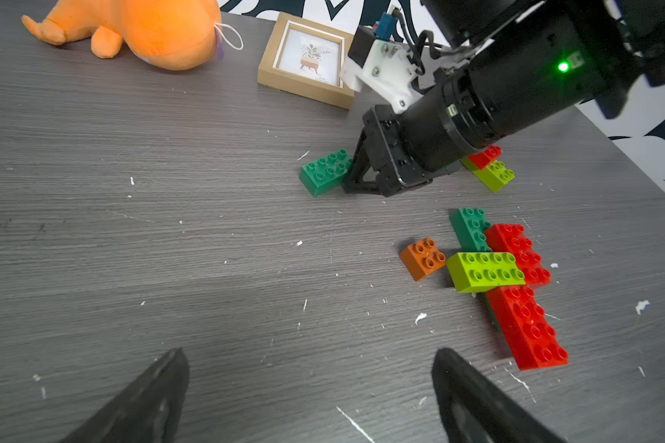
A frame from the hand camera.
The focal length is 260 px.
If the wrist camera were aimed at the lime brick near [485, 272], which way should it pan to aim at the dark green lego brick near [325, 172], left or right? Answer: left
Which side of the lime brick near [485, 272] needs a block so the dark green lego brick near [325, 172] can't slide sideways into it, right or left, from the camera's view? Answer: left
